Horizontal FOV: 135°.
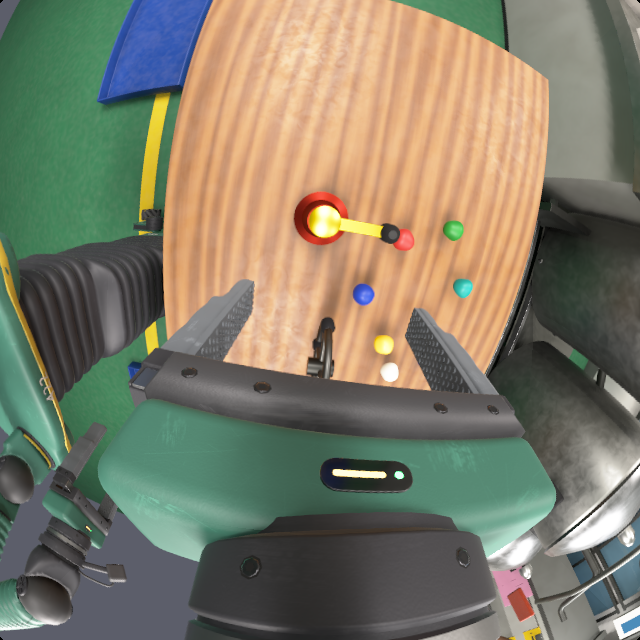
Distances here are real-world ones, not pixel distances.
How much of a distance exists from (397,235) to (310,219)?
0.154 m

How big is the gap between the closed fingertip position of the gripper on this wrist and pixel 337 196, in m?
0.460

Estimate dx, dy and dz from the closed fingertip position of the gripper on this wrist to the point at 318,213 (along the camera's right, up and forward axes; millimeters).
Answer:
(-12, 173, 249)

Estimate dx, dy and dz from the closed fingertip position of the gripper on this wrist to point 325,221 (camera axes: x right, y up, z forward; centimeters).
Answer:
(0.0, 16.0, 25.4)

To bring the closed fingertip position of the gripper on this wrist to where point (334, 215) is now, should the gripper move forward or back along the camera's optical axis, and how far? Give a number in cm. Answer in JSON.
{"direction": "forward", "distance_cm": 25.2}

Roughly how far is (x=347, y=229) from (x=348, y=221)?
15mm

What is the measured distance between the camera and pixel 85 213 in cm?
121.9

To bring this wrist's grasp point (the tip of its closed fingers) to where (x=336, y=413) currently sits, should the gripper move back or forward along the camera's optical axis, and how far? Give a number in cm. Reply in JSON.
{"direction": "back", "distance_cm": 12.2}

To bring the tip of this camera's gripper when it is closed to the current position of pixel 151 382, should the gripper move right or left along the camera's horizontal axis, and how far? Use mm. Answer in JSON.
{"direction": "left", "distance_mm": 53}

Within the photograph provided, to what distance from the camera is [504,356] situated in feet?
5.135

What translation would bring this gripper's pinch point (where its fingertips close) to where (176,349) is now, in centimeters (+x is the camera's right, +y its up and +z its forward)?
(-6.3, -1.8, -9.4)

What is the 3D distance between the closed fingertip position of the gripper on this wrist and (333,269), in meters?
0.457

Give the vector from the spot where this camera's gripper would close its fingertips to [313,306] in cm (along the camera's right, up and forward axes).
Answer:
(-2.5, 2.6, 47.8)

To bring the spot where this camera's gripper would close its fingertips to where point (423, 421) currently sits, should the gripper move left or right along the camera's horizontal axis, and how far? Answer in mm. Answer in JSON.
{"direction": "right", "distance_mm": 18}

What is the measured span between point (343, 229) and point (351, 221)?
20 millimetres

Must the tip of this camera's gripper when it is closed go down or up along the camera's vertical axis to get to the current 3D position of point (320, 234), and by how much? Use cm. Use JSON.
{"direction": "up", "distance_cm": 14.0}

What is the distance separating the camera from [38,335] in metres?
0.345

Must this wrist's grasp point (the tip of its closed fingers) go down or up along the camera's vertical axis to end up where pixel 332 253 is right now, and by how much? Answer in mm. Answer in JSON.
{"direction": "up", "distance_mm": 146}

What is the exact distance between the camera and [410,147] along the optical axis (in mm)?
514

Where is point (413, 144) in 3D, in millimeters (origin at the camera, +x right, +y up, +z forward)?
(216, 405, 510)
